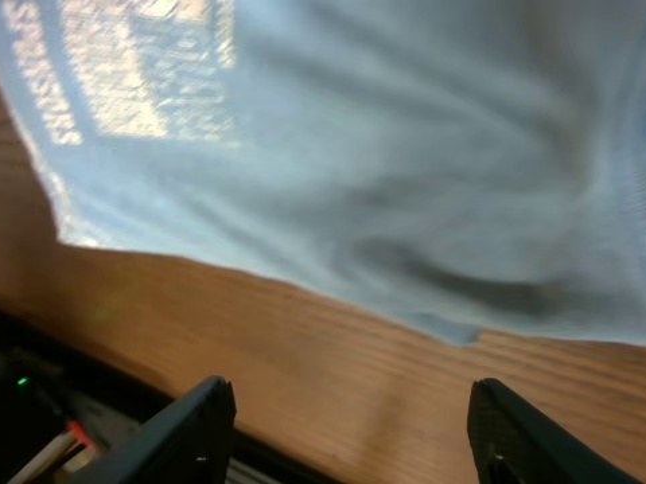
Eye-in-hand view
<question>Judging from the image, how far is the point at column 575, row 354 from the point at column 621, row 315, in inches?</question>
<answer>Close to 1.0 inches.</answer>
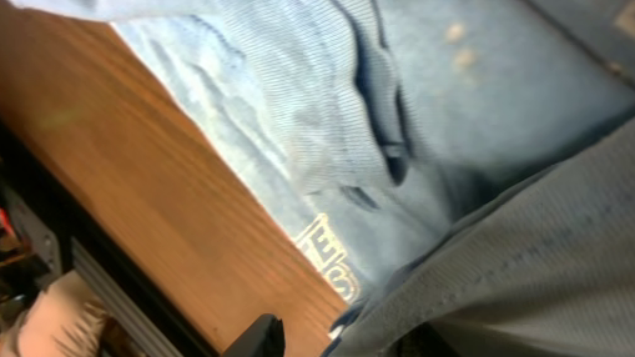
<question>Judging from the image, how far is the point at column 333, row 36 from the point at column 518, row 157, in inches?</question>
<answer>Close to 1.9 inches.</answer>
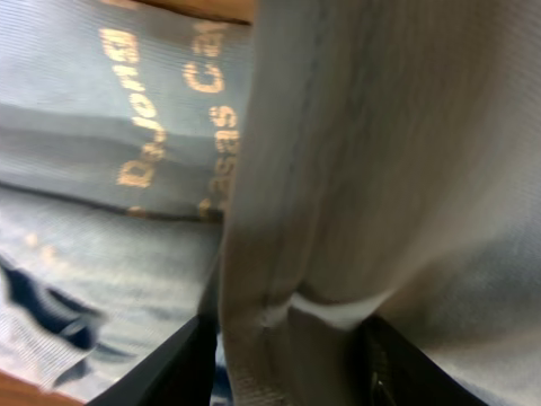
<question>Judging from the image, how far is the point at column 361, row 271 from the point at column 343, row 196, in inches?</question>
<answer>Close to 0.8 inches.</answer>
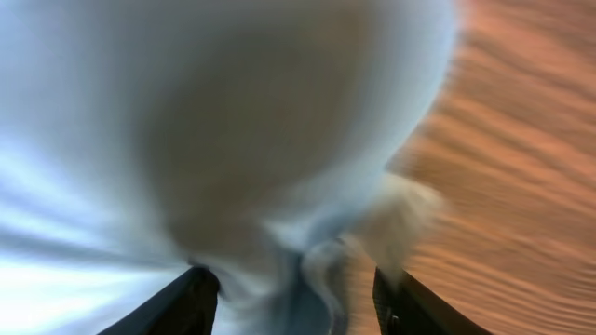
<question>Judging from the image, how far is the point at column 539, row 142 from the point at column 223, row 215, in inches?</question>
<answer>Close to 4.7 inches.</answer>
